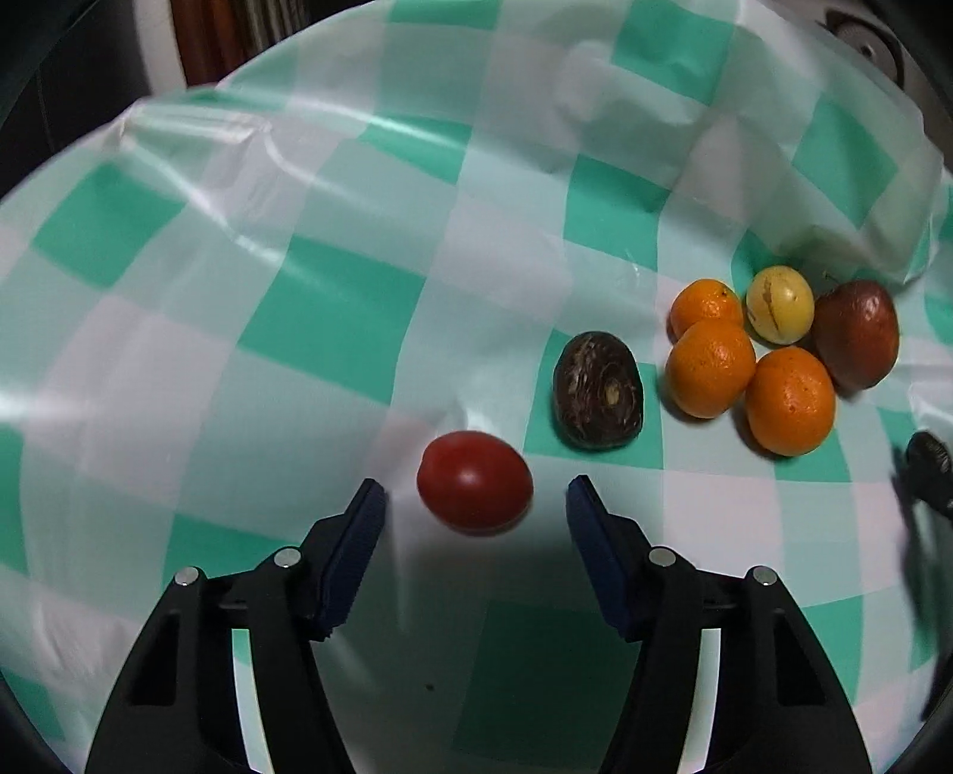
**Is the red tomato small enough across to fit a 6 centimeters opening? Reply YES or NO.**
YES

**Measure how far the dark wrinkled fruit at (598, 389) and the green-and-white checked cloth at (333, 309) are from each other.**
roughly 9.3 centimeters

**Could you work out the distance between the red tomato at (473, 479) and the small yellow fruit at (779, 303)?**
Approximately 17.6 centimeters.

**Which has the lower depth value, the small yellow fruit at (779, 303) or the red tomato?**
The red tomato is closer.

